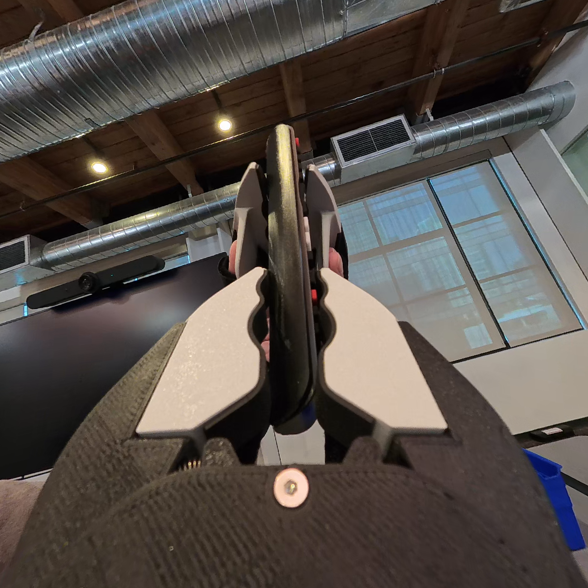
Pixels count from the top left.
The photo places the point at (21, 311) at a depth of 3.7 m.
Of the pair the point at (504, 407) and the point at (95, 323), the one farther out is the point at (504, 407).
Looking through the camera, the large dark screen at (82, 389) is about 1.7 m away.
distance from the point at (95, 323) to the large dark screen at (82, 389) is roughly 0.4 m
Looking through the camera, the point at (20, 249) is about 2.8 m away.
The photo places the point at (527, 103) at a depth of 2.5 m.
